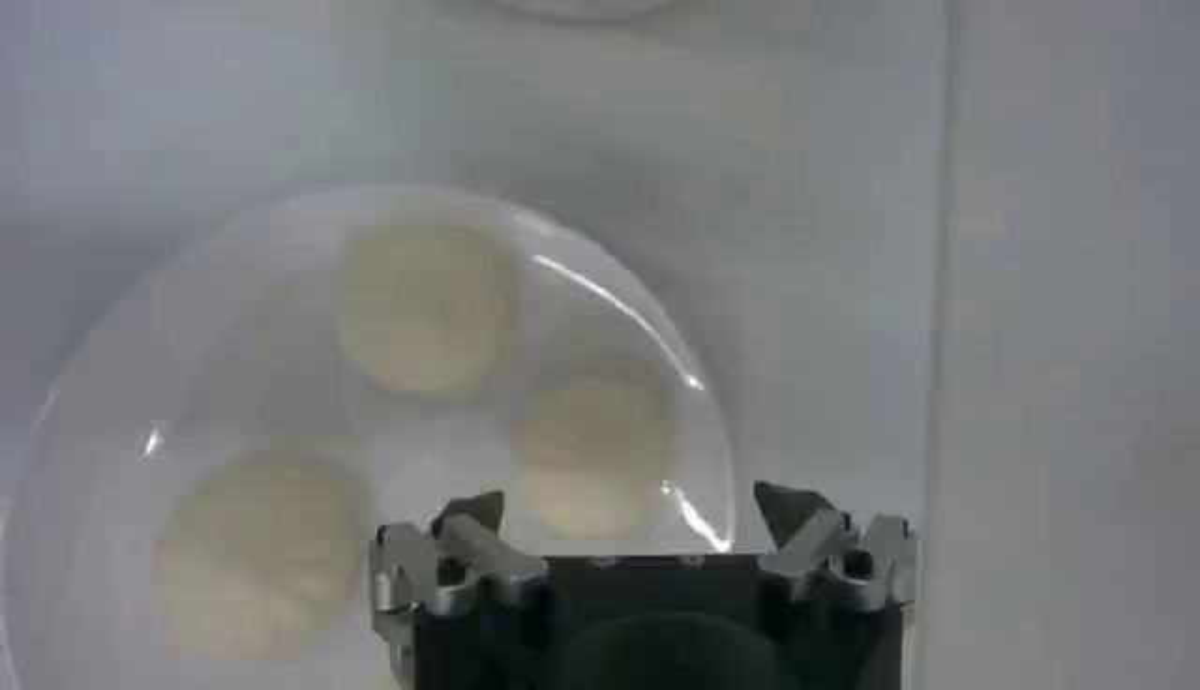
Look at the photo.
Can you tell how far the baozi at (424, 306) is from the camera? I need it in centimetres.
Maybe 30.1 cm.
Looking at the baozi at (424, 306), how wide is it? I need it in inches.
About 3.3 in, judging by the image.
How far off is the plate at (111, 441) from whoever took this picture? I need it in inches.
That's 10.2 in.
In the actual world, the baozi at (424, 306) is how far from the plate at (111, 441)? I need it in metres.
Somewhere around 0.144 m.
